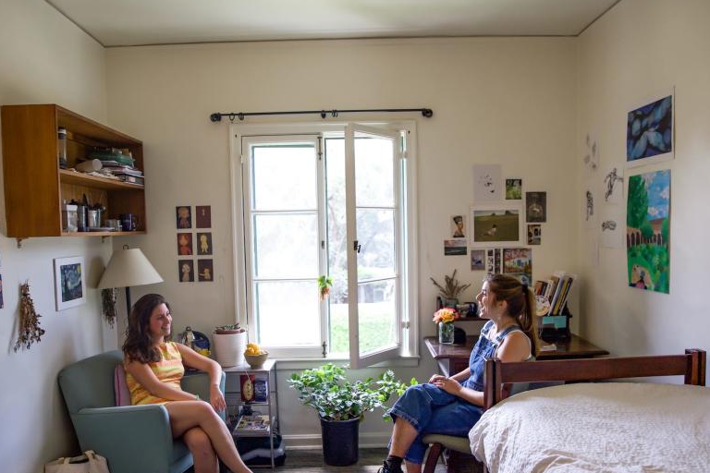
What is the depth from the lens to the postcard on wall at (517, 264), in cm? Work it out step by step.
Edge pixels: (528, 247), (528, 286)
Real size parallel to the image plane ~ 25.0 cm
Size in the image = 286 - 247 = 39 px
Focal length ~ 550 px
Depth = focal length * real size / size in the image = 550 * 25.0 / 39 = 352.6 cm
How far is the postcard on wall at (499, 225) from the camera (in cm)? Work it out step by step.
Edge pixels: (472, 223), (521, 223)
Real size parallel to the image plane ~ 32.2 cm
Size in the image = 521 - 472 = 49 px
Depth = focal length * real size / size in the image = 550 * 32.2 / 49 = 361.4 cm
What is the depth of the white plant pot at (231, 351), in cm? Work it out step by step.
Edge pixels: (229, 330), (229, 367)
Real size parallel to the image plane ~ 22.7 cm
Size in the image = 367 - 330 = 37 px
Depth = focal length * real size / size in the image = 550 * 22.7 / 37 = 337.4 cm
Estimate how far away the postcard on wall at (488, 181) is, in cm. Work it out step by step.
Edge pixels: (488, 164), (488, 202)
Real size parallel to the image plane ~ 24.8 cm
Size in the image = 202 - 164 = 38 px
Depth = focal length * real size / size in the image = 550 * 24.8 / 38 = 358.9 cm
